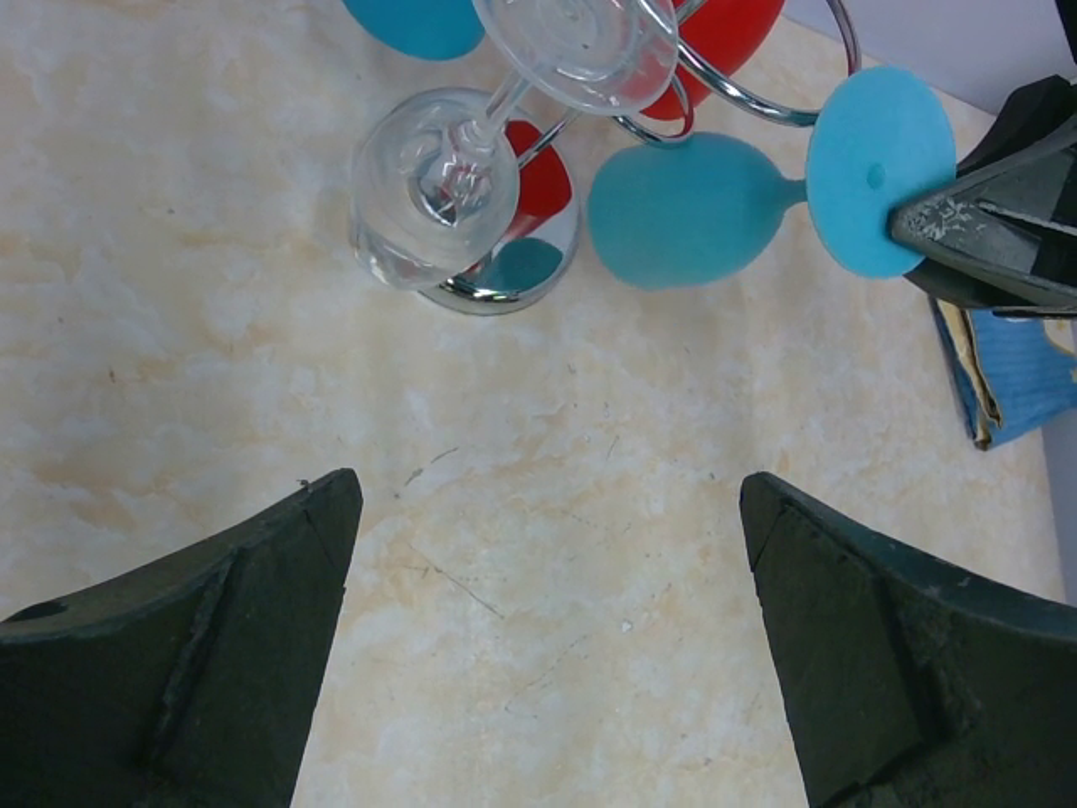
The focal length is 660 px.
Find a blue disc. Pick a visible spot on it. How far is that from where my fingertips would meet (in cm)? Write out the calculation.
Where the fingertips would meet: pixel (551, 490), depth ~ 14.9 cm
Blue disc: pixel (880, 150), depth ~ 23.6 cm
Ahead = object depth - fingertip depth = 23.6 - 14.9 = 8.7 cm
Right of the fingertips ~ 12.0 cm
Down from the fingertips ~ -11.2 cm
Distance = sqrt(ahead**2 + right**2 + down**2) = sqrt(8.7**2 + 12.0**2 + (-11.2)**2) = 18.6 cm
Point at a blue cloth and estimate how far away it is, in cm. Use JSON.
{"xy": [1027, 369], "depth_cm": 70.7}
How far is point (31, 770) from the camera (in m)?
0.061
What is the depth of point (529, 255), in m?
0.427
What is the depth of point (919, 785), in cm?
7.9
